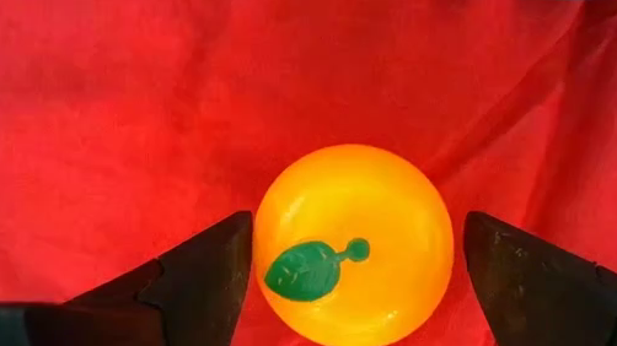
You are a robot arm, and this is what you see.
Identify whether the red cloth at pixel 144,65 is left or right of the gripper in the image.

left

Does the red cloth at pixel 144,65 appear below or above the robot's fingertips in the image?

above

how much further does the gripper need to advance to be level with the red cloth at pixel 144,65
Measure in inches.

1.6

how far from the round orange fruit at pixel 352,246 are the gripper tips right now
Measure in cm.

1.5

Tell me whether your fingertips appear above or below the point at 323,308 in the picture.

above

